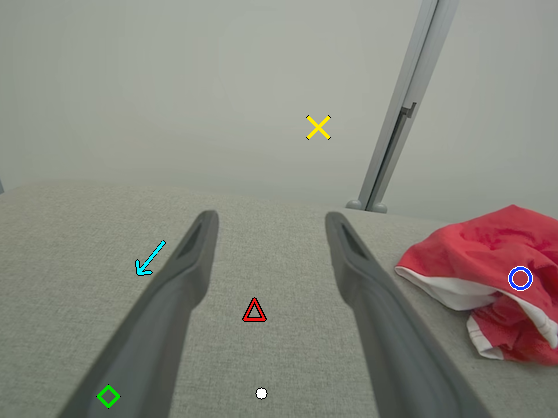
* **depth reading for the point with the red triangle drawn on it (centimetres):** 25
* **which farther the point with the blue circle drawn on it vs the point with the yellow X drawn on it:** point with the yellow X drawn on it
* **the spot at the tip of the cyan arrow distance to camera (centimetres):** 27
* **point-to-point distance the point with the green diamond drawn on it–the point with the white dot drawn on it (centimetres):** 17
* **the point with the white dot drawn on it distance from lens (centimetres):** 19
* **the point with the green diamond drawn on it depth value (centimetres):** 5
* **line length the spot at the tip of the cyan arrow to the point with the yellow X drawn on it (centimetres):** 52
